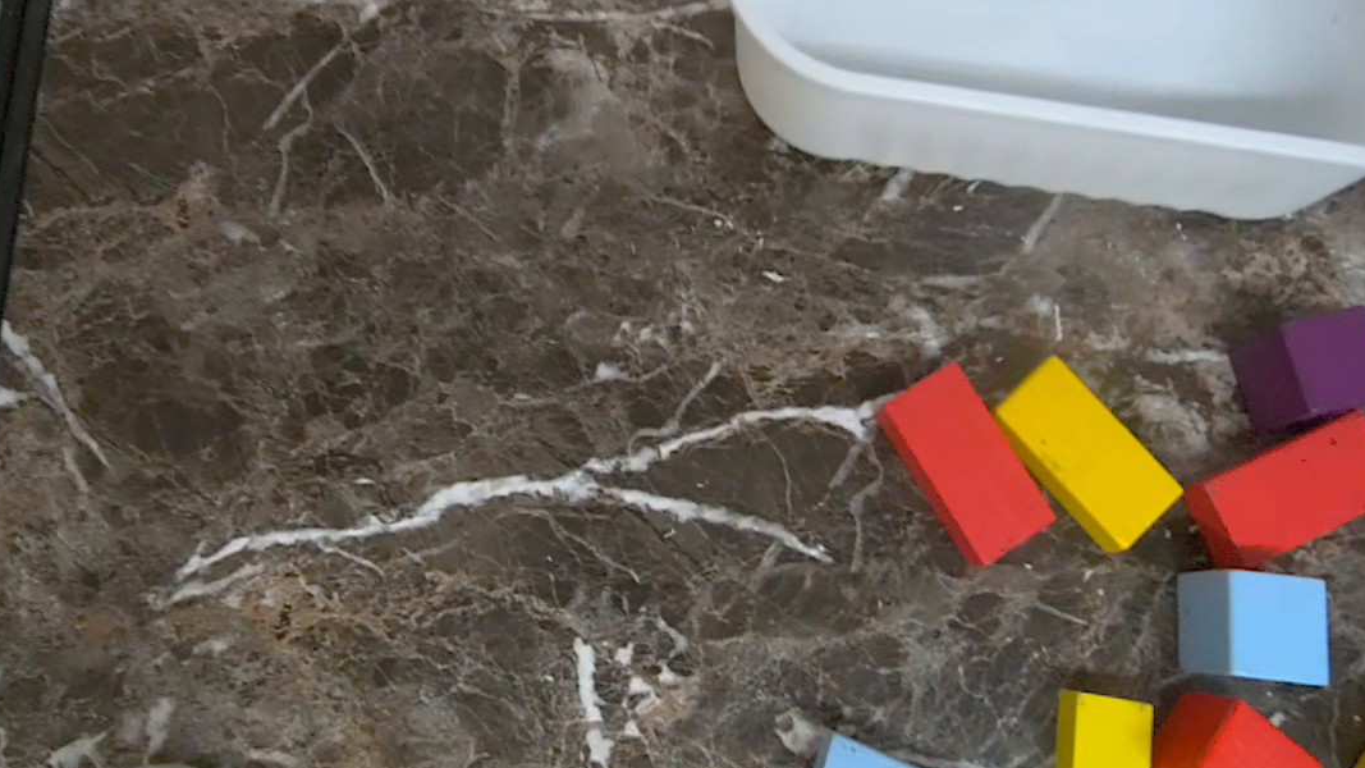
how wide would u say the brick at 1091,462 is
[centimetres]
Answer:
About 3.3 cm, judging by the image.
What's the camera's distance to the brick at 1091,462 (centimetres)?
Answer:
Around 28.5 cm.
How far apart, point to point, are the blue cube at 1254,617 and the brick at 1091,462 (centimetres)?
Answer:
Roughly 6.2 cm.
